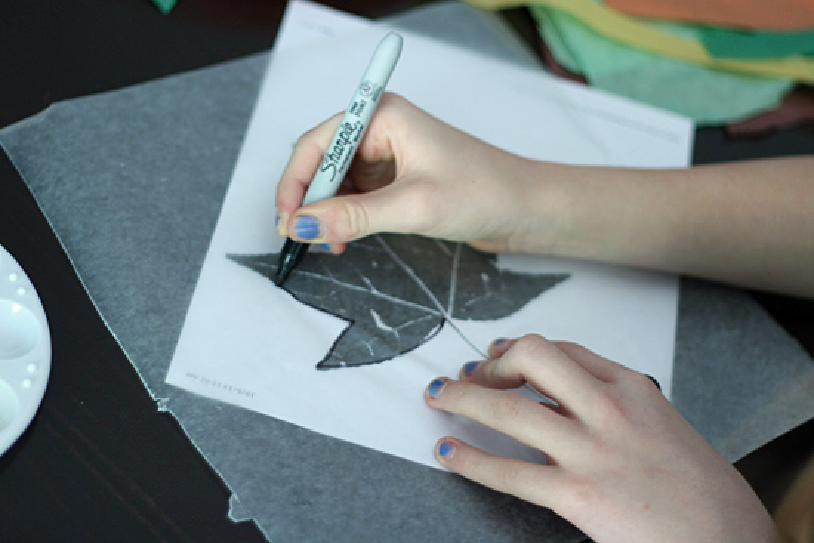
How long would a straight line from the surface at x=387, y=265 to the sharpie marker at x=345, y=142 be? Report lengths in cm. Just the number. 7.1
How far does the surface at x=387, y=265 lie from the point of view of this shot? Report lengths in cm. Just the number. 49.0
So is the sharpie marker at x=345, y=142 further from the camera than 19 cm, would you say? Yes.
